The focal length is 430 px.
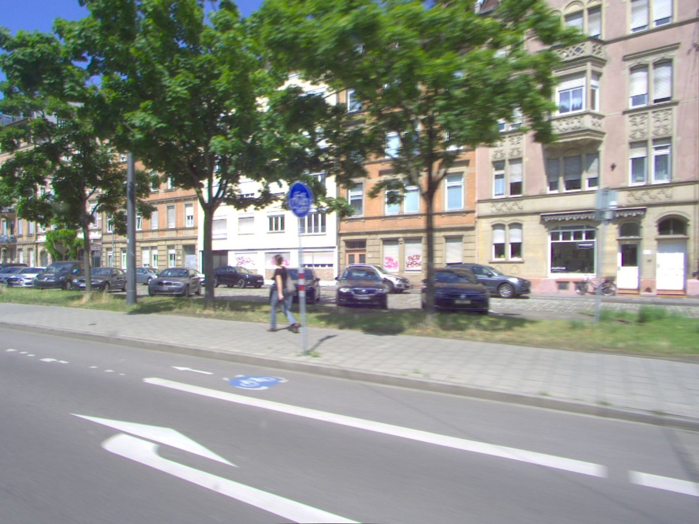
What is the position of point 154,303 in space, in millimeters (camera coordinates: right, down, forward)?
(-6922, 1425, 14849)

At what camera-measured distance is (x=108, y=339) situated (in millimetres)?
9601

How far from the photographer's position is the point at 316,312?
42.5 ft

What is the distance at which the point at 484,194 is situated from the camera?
2557cm

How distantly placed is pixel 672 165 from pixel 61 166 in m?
27.2

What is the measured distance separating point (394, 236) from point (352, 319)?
697 inches

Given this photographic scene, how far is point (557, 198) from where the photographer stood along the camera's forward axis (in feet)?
77.1

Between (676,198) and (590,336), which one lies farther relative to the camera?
(676,198)

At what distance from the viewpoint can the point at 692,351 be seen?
777 centimetres

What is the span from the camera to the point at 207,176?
13.8 metres

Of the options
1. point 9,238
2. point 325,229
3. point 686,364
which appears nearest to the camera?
point 686,364

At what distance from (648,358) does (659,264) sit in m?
17.2

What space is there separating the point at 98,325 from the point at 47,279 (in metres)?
17.0

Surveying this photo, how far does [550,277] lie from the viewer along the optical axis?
23.9m

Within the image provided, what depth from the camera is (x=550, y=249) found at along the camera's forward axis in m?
23.9

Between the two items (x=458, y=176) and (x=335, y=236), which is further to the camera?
(x=335, y=236)

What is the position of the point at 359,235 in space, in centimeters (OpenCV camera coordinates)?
(63, -177, 2940)

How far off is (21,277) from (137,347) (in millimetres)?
23570

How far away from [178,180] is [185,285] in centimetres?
775

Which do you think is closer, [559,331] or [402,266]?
[559,331]

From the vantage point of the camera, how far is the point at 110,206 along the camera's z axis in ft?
61.3

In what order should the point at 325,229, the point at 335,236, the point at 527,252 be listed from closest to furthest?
the point at 527,252
the point at 335,236
the point at 325,229

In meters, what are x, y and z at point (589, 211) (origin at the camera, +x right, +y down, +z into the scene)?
(12.16, -2.47, 22.59)
